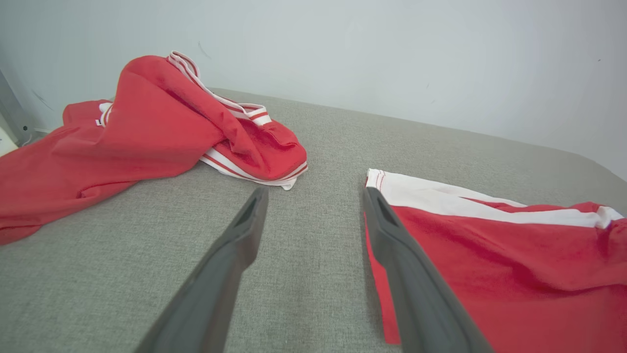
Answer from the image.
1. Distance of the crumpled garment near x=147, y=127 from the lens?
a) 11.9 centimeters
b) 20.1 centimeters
b
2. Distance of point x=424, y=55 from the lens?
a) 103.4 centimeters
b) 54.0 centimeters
b
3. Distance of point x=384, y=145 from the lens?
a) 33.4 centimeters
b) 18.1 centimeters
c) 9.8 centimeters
a
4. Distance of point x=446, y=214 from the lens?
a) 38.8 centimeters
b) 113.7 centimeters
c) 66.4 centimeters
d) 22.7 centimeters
d
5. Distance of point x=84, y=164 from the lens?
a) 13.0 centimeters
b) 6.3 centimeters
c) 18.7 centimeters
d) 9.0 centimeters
c
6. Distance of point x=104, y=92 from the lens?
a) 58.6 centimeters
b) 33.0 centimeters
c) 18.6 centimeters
a
